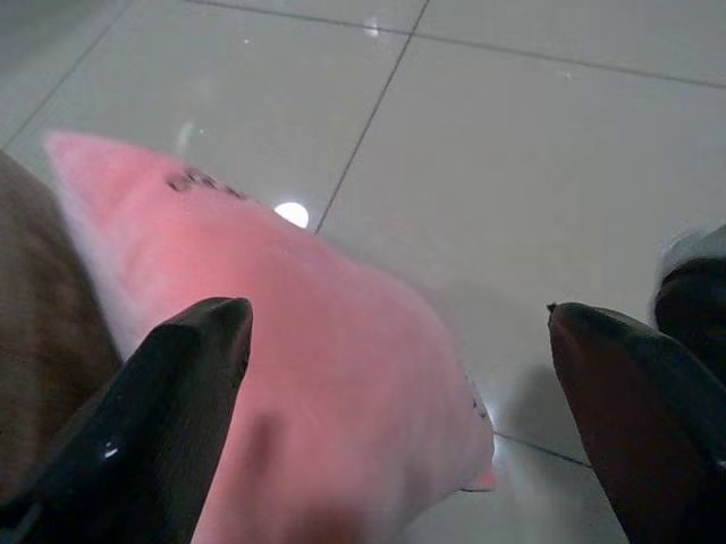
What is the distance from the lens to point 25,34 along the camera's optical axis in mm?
810

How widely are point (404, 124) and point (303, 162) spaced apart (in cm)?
14.5

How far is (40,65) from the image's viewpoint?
2.539 ft

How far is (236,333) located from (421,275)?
0.44 metres

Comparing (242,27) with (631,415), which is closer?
(631,415)

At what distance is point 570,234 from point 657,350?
1.621ft

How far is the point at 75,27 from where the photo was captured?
802 mm

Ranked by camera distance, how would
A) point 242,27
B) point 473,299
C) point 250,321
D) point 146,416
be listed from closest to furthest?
point 146,416
point 250,321
point 473,299
point 242,27

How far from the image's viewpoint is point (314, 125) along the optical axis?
0.64m

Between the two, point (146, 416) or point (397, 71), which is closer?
point (146, 416)

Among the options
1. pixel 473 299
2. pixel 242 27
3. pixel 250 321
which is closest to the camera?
pixel 250 321

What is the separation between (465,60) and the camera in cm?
66.5

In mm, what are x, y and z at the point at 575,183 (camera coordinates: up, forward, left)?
(108, 556, -250)

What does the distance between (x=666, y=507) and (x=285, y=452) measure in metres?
0.13

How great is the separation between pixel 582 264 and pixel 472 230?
0.12 meters

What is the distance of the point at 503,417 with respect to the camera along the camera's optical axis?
0.46m

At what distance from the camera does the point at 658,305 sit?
32.1 centimetres

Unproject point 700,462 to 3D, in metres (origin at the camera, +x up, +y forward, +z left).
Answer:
(-0.025, 0.061, -0.044)

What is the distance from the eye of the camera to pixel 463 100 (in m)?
0.63

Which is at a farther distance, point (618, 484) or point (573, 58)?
point (573, 58)

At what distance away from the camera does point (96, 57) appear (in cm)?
76.5

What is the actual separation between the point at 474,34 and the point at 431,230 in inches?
13.47

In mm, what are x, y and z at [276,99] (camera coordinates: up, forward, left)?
(252, 671, 131)
